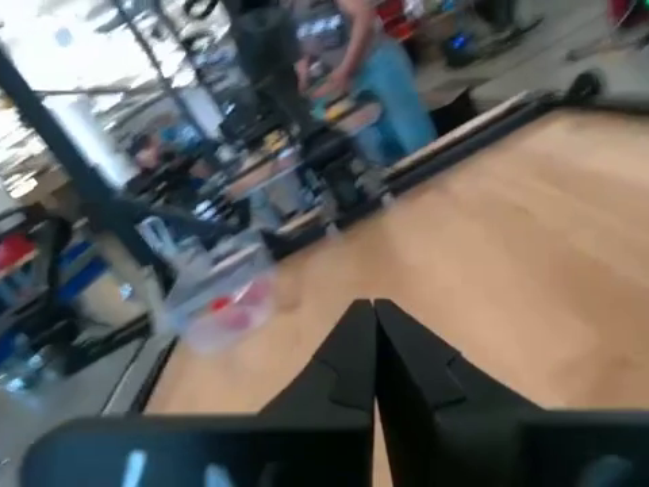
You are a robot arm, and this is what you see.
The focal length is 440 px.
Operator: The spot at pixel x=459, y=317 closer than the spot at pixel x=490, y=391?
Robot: No
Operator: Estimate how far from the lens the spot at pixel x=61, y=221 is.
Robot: About 97.0 centimeters
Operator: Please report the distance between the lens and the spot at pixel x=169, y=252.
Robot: About 77.7 centimeters
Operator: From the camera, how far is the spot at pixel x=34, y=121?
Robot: About 67.4 centimeters
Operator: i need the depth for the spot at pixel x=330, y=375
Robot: About 6.6 centimeters
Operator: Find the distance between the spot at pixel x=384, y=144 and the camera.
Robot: About 223.0 centimeters
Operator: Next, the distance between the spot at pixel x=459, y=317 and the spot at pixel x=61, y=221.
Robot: About 91.8 centimeters
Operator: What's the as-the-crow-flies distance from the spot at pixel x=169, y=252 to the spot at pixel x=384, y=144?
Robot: About 165.0 centimeters
